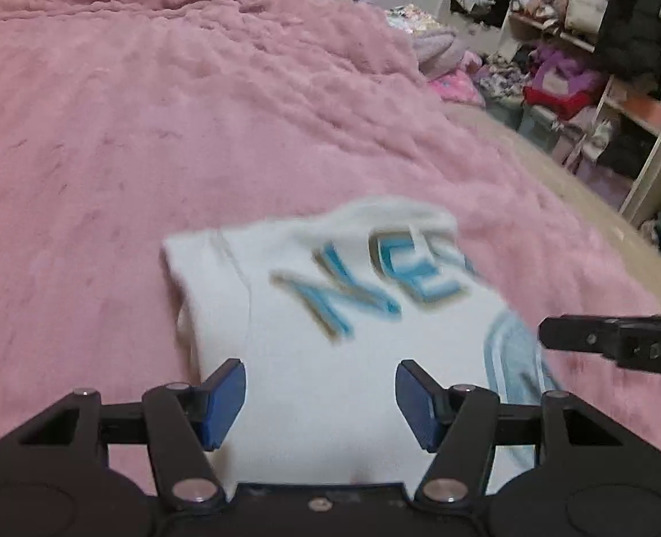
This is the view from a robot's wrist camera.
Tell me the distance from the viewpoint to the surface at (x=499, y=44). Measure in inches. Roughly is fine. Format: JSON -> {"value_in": 85}
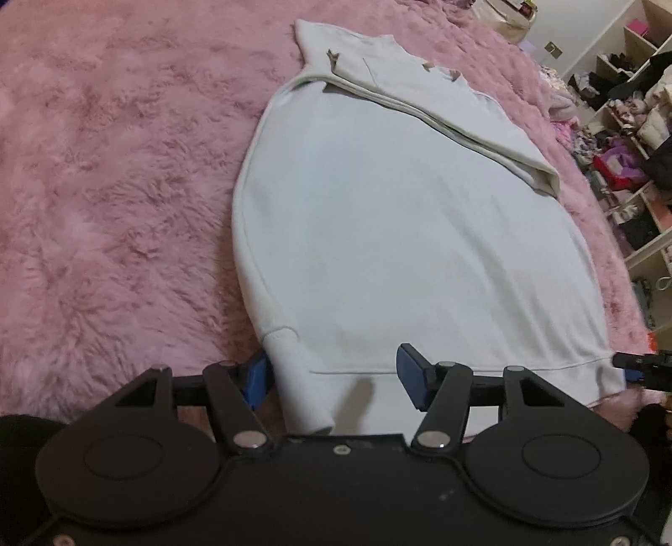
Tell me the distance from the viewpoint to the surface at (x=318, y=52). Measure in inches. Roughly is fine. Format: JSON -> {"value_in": 13}
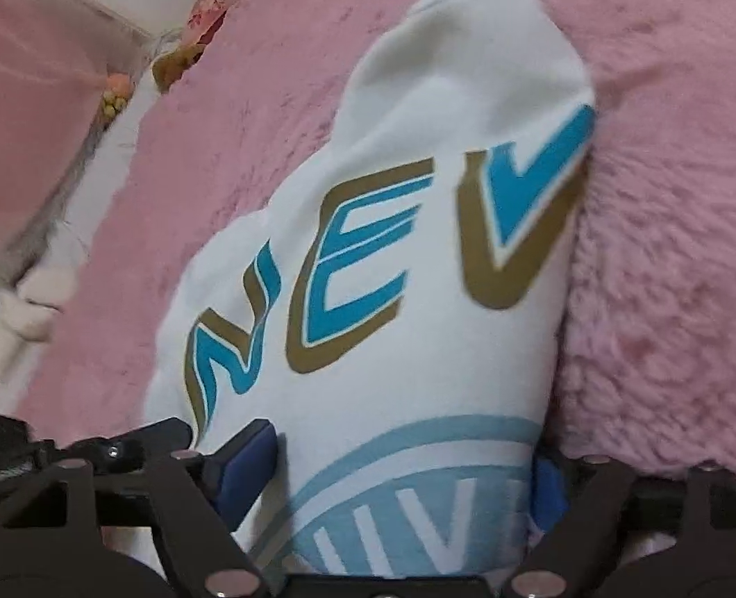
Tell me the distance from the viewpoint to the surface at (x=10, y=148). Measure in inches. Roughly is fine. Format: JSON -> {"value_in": 46}
